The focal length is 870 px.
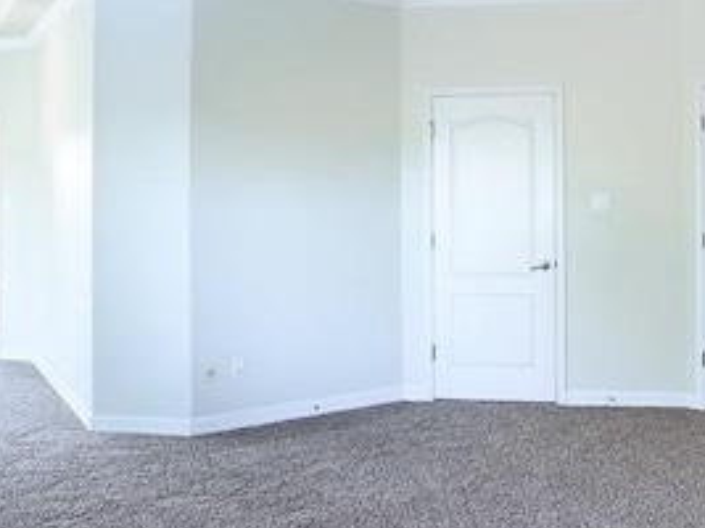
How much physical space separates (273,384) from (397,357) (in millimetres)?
849

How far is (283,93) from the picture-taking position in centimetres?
545

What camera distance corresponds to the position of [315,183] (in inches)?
219

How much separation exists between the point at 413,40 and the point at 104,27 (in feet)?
6.20

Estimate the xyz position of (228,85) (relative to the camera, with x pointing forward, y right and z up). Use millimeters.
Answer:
(5297, -717, 1069)

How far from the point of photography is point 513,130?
5616mm

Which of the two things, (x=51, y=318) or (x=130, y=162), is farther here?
(x=51, y=318)

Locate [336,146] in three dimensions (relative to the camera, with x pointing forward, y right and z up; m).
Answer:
(5.61, -0.09, 0.76)

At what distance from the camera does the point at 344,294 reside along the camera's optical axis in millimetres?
5695

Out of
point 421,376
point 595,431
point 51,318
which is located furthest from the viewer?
point 51,318

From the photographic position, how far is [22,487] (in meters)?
4.53

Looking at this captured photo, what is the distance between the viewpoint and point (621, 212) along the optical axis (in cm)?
543

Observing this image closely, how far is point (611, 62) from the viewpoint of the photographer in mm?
5376

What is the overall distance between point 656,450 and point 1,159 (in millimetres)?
5938

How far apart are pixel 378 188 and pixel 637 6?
2.06 m

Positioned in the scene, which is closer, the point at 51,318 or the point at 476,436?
the point at 476,436

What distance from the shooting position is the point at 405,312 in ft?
19.3

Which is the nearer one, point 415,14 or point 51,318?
point 415,14

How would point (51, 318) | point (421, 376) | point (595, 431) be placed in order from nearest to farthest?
point (595, 431) < point (421, 376) < point (51, 318)

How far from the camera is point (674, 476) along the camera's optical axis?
161 inches

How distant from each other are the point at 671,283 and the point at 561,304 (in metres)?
0.73

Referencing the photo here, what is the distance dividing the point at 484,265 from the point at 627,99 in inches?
56.6

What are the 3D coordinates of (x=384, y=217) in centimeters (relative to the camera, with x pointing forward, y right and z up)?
(579, 22, 31)
